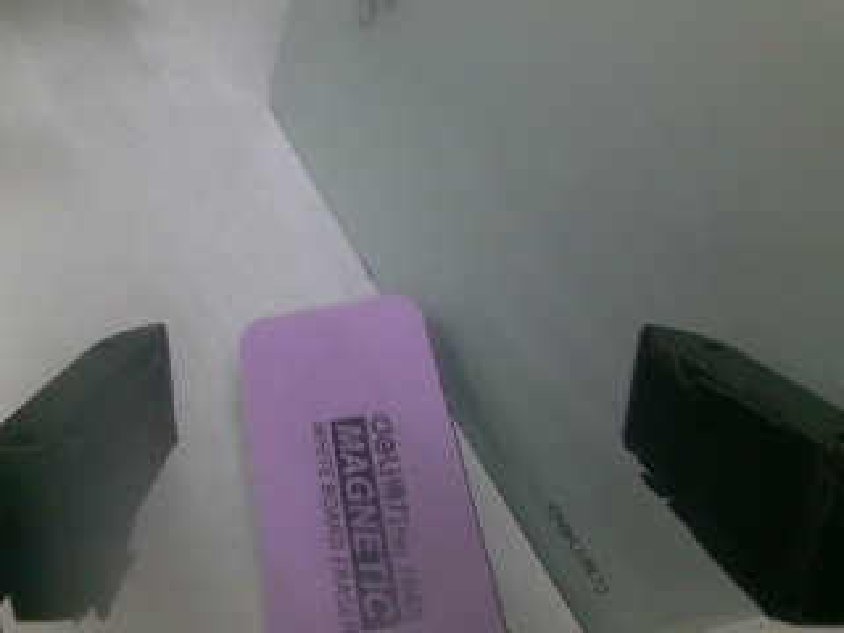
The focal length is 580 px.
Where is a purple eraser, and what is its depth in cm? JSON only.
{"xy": [370, 528], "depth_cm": 12.9}
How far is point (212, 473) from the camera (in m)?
0.16
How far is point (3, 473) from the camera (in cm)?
6.3
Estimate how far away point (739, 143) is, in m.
0.09
